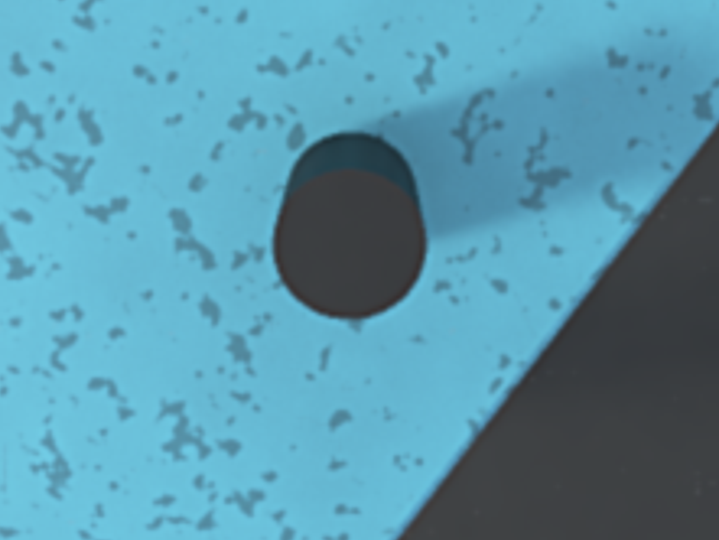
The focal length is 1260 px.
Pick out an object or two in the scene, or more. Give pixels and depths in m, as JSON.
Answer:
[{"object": "cylinder", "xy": [349, 229], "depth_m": 0.222}]

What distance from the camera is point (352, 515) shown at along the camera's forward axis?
0.282 m

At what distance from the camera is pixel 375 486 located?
28.0cm

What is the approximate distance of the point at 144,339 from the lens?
271mm

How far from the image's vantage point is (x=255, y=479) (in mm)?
280

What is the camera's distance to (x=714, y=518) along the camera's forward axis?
1263 mm

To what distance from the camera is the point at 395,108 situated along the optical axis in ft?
0.846

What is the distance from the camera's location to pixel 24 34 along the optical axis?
0.833 ft

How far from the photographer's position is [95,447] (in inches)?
10.94
